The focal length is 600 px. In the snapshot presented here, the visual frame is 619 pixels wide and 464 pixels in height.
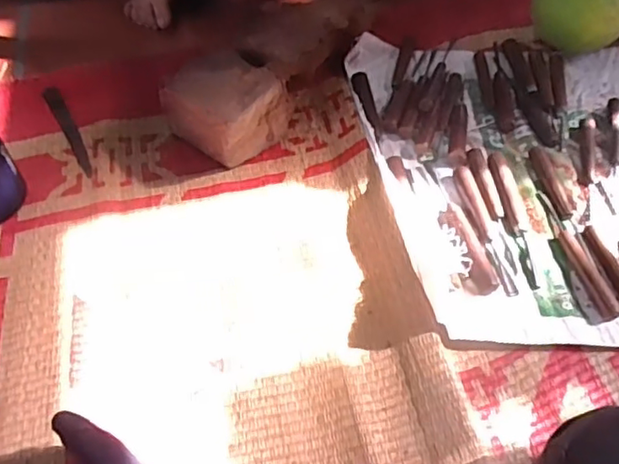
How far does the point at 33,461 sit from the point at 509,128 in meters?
0.665

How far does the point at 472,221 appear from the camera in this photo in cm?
69.5

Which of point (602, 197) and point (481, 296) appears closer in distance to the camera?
point (481, 296)

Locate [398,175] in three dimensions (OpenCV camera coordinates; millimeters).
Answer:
(108, -69, 726)

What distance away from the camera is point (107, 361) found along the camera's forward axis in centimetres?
61.2

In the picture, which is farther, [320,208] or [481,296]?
[320,208]

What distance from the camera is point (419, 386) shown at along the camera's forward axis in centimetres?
59.1

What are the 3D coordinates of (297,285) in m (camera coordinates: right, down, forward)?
(-0.013, 0.060, 0.668)

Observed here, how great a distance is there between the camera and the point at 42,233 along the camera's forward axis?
702 mm

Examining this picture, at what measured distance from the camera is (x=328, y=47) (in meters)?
0.787

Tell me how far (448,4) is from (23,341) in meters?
0.789

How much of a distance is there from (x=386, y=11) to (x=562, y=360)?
0.618m

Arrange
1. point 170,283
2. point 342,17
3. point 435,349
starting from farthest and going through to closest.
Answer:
point 342,17 > point 170,283 > point 435,349

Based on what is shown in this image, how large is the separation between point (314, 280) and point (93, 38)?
538 millimetres

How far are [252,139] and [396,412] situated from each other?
36.5cm

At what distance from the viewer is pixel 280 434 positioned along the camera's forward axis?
22.69 inches

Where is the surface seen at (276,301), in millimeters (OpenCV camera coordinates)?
(-36, 76, 658)

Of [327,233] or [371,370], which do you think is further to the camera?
[327,233]

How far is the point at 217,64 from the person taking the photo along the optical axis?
724mm

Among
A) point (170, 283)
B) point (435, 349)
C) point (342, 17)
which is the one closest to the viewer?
point (435, 349)

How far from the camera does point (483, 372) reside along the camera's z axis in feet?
1.990

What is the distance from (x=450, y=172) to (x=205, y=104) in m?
0.310

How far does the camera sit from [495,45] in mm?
868
